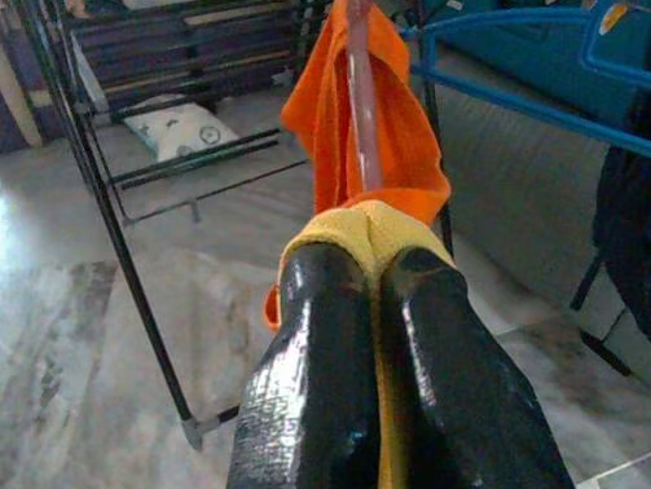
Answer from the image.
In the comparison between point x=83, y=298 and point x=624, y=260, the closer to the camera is point x=624, y=260.
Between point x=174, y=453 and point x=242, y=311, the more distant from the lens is point x=242, y=311.
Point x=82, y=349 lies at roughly 98 centimetres from the camera.
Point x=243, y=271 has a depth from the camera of 113 centimetres.
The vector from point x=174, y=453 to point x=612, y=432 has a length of 72 centimetres.
